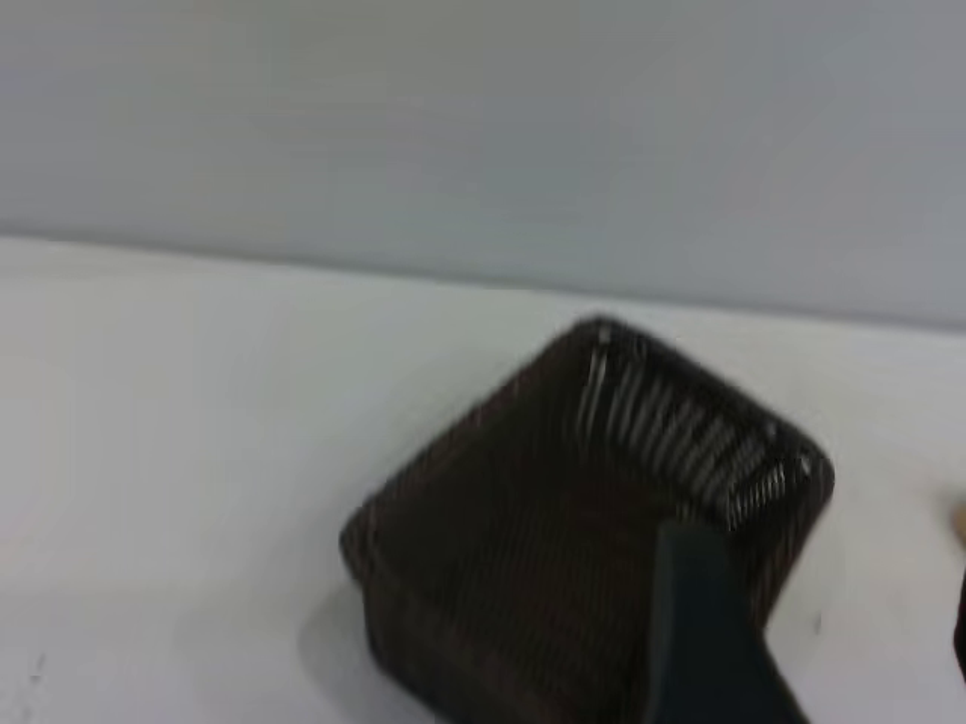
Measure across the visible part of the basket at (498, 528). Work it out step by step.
Real size ≈ 27.8 cm
Opposite edges: (412, 690), (756, 402)
Size in the image = √((756 − 412)² + (690 − 402)²) = 449 px
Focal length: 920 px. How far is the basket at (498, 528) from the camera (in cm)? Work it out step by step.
Distance from the camera = focal length × real size ÷ size in the image = 920 × 27.8 ÷ 449 = 57.0 cm
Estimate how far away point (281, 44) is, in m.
0.642
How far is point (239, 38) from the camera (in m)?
0.636
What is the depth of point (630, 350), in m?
0.631
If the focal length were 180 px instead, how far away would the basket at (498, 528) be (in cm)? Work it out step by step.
Distance from the camera = focal length × real size ÷ size in the image = 180 × 27.8 ÷ 449 = 11.1 cm
